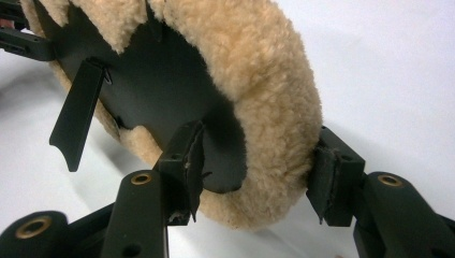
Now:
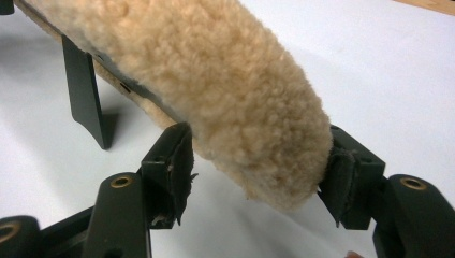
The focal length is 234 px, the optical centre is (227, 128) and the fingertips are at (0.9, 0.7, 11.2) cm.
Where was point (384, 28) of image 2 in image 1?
[405, 11]
